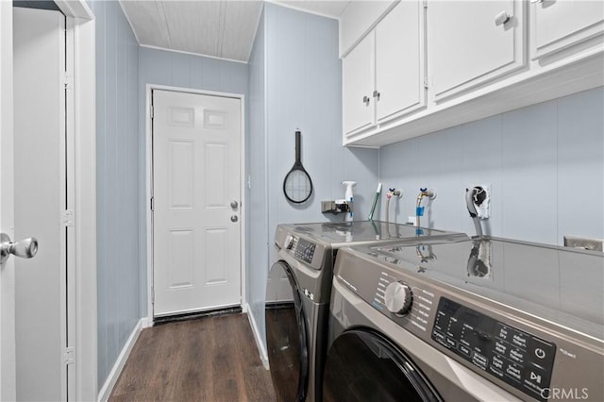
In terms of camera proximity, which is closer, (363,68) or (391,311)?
(391,311)

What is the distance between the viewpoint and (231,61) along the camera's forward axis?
101 inches

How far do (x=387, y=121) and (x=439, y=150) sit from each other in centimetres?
34

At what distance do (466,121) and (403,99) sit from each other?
0.32 m

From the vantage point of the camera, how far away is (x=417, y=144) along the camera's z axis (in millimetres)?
1595

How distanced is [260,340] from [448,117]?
6.03 ft

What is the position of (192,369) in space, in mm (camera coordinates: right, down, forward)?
(-716, 1106, 1752)

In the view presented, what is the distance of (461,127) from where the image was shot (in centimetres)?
132

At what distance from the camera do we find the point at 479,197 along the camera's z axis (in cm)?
121

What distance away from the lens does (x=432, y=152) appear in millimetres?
1483

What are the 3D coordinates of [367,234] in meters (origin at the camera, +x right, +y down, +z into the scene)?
(0.29, 0.15, 1.17)

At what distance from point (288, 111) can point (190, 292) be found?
1898 mm

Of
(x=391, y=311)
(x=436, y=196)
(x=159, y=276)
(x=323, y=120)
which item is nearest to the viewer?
(x=391, y=311)

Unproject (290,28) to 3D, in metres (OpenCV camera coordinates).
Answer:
(-0.08, -1.12, 1.73)

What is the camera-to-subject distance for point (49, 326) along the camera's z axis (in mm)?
1244

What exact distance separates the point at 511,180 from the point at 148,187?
2.54 meters

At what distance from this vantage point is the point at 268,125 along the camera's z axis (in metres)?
1.68

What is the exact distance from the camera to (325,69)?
1811 mm

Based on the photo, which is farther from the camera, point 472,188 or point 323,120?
point 323,120

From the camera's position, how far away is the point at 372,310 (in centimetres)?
65

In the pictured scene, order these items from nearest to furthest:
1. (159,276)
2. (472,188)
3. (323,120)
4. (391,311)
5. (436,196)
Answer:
(391,311)
(472,188)
(436,196)
(323,120)
(159,276)

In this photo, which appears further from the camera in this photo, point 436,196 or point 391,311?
point 436,196

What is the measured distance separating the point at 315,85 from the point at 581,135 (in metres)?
1.34
